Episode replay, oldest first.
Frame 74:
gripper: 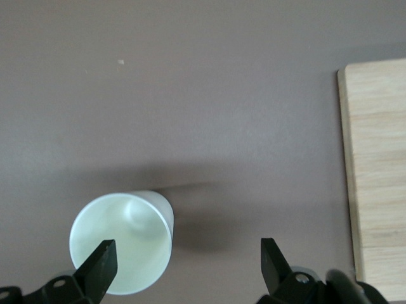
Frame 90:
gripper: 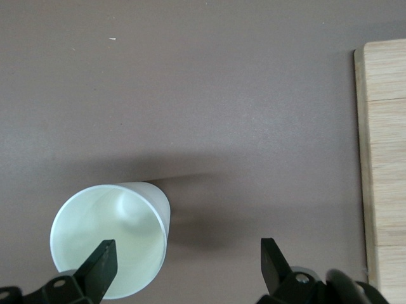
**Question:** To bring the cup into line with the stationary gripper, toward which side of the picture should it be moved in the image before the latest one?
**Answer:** right

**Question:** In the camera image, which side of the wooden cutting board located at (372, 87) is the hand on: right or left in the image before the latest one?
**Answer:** left

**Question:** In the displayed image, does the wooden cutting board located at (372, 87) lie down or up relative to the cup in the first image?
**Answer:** up

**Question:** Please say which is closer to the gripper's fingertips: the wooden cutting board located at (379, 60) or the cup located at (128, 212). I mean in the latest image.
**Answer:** cup

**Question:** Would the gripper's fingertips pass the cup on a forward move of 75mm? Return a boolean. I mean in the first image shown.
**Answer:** False

